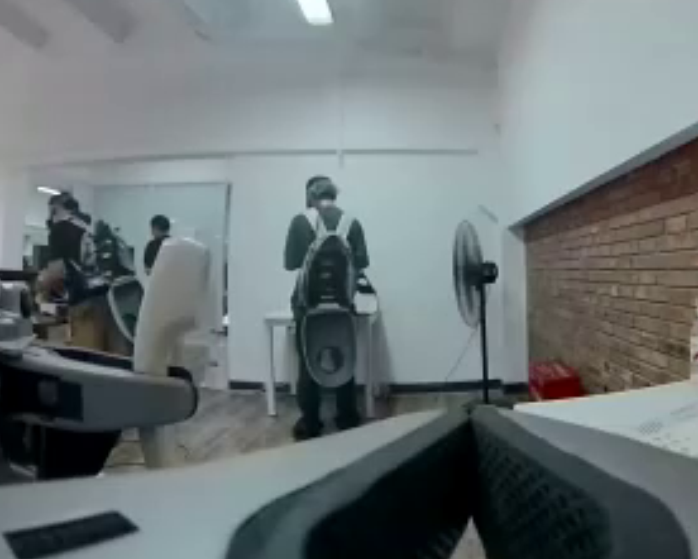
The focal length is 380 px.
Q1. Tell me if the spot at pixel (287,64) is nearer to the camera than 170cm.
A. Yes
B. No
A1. B

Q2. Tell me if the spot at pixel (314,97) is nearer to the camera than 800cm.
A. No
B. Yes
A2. B

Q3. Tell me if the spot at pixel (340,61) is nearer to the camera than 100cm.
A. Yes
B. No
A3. B

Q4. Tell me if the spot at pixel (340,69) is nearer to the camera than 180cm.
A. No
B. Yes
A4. A

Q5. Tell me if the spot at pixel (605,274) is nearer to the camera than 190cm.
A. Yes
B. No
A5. A

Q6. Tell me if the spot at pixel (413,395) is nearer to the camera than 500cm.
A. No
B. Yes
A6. B

